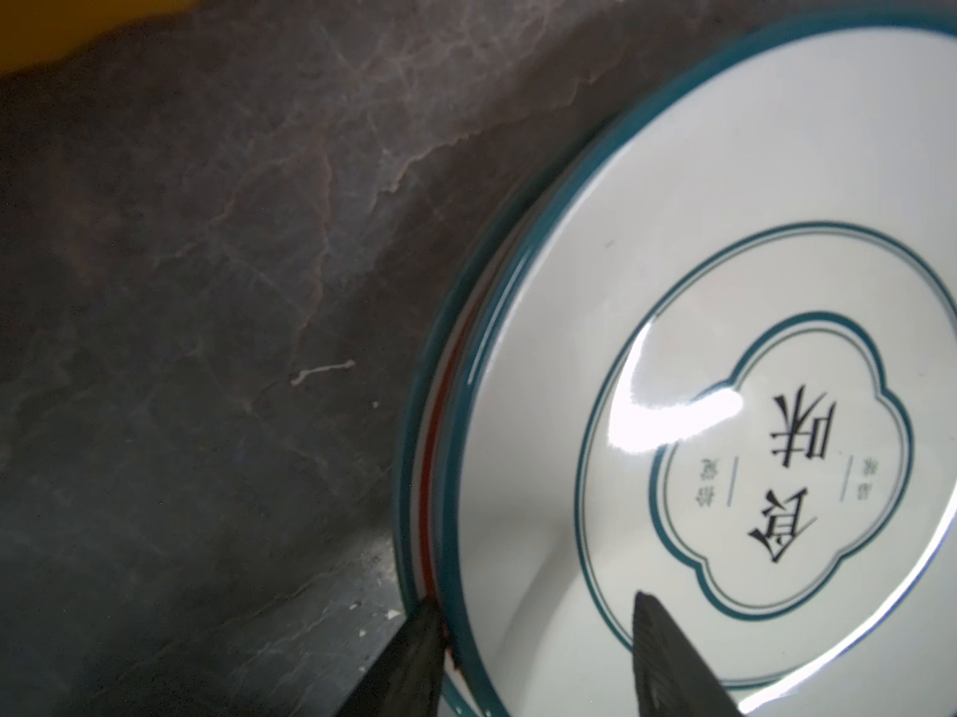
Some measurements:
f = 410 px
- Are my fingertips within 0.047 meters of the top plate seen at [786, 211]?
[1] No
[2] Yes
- [1] No
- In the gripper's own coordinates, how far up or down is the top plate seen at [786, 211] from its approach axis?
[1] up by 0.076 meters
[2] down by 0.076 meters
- [1] up by 0.076 meters
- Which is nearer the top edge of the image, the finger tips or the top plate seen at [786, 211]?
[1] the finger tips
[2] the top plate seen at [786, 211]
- [2] the top plate seen at [786, 211]
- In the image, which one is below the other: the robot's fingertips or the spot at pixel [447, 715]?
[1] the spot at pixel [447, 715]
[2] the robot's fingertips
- [1] the spot at pixel [447, 715]
